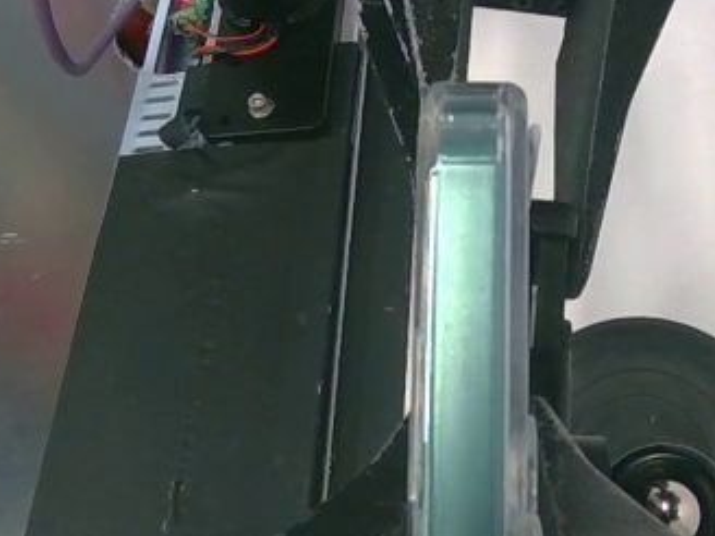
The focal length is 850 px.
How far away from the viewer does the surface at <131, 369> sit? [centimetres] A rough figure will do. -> ~42 centimetres.
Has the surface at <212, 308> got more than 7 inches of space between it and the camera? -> Yes.
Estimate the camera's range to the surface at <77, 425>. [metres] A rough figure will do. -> ~0.41 metres.
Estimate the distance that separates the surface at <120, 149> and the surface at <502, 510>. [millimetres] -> ~443 millimetres.
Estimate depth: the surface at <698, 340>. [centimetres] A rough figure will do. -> ~32 centimetres.
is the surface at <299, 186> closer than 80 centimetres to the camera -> Yes.
